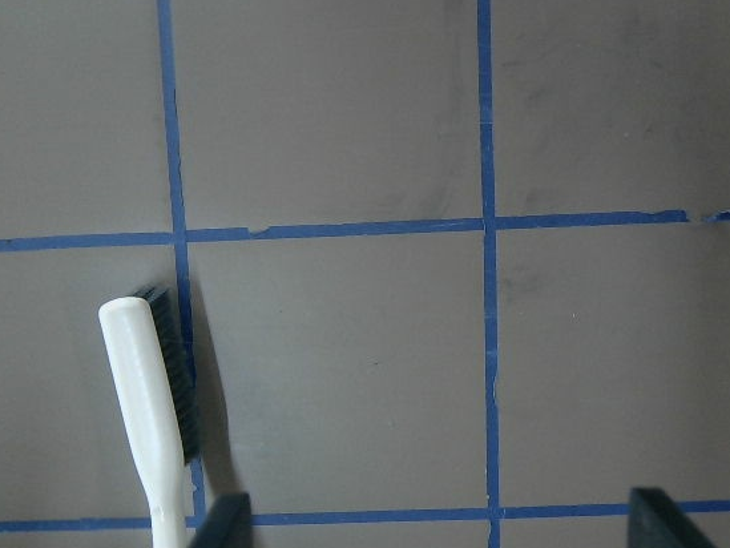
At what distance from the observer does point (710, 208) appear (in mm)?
462

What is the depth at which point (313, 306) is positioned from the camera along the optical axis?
1.617 feet

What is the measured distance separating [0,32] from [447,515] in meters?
0.519

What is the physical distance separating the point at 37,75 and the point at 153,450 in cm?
29.9

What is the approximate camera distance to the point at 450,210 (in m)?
0.477

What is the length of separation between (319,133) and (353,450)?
256mm

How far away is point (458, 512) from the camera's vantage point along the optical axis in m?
0.505

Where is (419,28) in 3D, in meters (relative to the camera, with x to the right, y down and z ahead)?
(0.041, -0.185, 0.462)

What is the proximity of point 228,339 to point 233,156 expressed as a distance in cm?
14.6

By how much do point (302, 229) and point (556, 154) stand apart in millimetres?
205

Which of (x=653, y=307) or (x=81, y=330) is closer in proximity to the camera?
(x=653, y=307)

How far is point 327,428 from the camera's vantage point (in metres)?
0.504

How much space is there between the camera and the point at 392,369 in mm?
494

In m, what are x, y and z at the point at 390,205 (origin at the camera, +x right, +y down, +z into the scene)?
(0.020, -0.053, 0.479)

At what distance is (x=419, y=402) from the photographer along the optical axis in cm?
49.6

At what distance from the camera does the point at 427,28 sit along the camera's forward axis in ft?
1.514

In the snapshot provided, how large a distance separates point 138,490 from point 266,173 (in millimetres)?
284

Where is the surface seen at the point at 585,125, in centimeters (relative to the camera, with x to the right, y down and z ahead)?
(16.8, -11.3, 46.2)

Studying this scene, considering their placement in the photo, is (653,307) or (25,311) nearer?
(653,307)

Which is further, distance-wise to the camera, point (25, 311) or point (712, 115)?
point (25, 311)

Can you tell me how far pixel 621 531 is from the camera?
49.6cm
